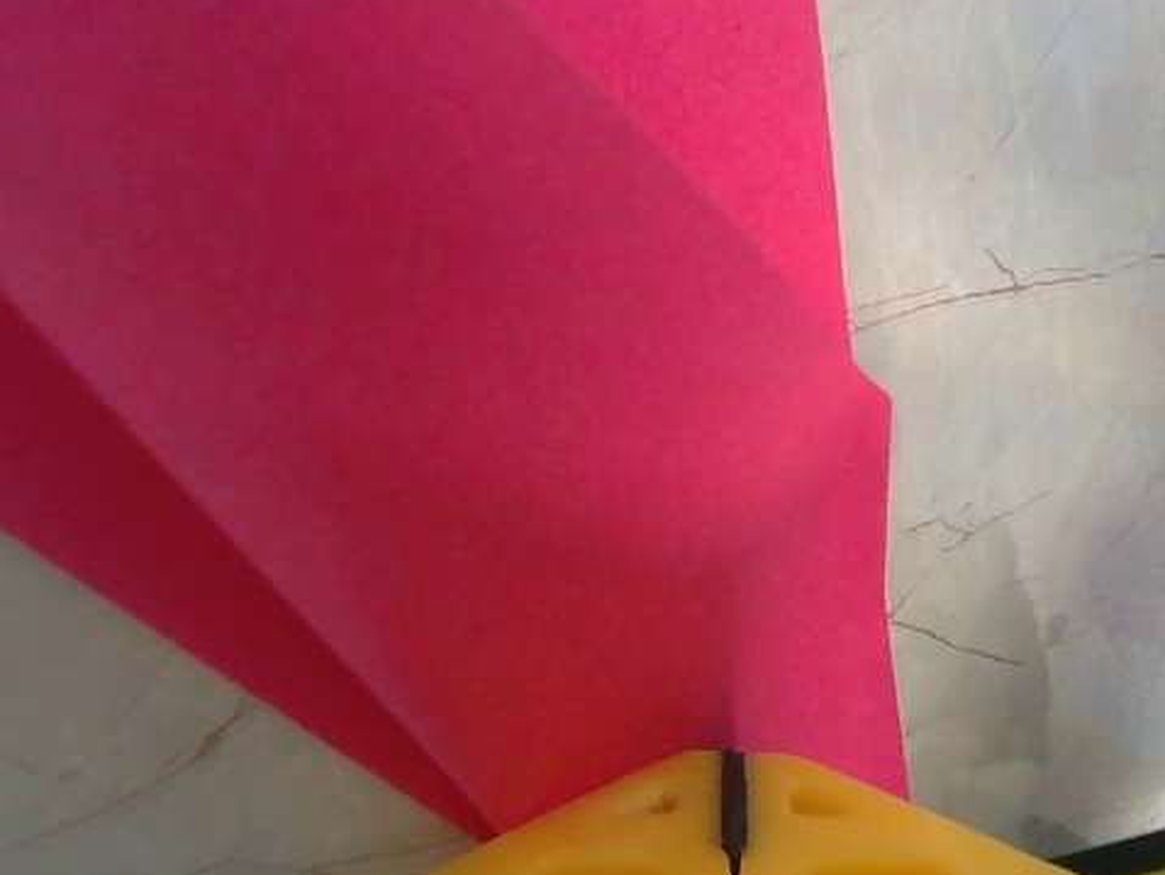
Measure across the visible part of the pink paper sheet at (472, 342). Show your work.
Actual span ≈ 6.2 cm
Opposite edges: (37, 342), (844, 342)
Span in the image = 844 - 37 = 807 px
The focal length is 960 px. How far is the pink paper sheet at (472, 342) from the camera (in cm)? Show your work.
Depth = focal length × actual span / span in the image = 960 × 6.2 / 807 = 7.4 cm
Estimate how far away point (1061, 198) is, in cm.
10.9
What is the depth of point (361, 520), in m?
0.07
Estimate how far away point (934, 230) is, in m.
0.10
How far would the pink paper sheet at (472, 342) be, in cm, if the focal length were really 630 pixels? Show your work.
Depth = focal length × actual span / span in the image = 630 × 6.2 / 807 = 4.8 cm
